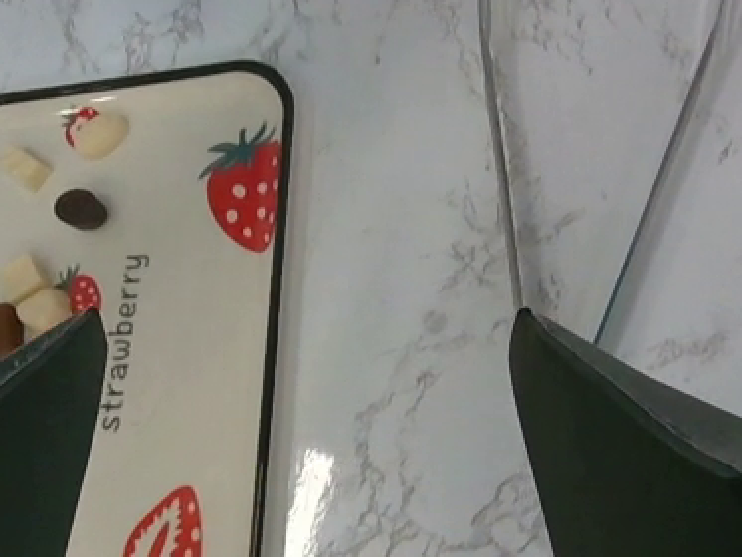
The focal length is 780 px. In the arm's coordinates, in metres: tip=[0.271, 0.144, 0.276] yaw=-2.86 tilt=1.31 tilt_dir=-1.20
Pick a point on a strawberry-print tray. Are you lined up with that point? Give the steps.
Strawberry-print tray: at (180, 271)
Where the gripper would land if lowered vertically: (480, 483)
Offset right in the picture ~ -0.168 m
Offset up in the picture ~ 0.130 m
Picture right, in the arm's axes = (cos(yaw), sin(yaw)) = (cos(-2.86), sin(-2.86)) = (-0.961, -0.278)
Picture up, in the arm's axes = (-sin(yaw), cos(yaw)) = (0.278, -0.961)
Move = offset right * picture right + offset up * picture up = -0.168 * (-0.961, -0.278) + 0.130 * (0.278, -0.961) = (0.198, -0.078) m
Goal = tip + move = (0.271, 0.144) + (0.198, -0.078) = (0.469, 0.066) m
Length of the move = sqrt(0.198**2 + (-0.078)**2) = 0.213 m
Lined up (within 0.02 m)? 0.213 >= 0.02, so no
